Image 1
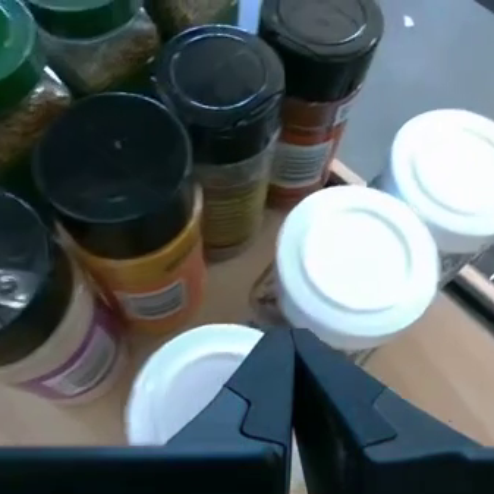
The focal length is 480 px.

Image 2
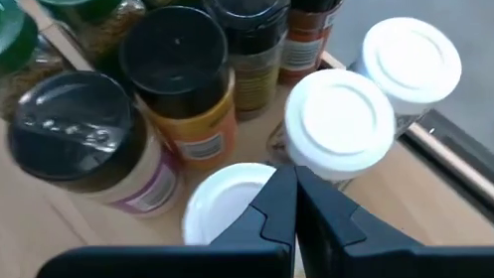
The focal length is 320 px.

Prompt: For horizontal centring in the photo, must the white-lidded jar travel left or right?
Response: left

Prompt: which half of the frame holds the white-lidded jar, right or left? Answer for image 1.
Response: right

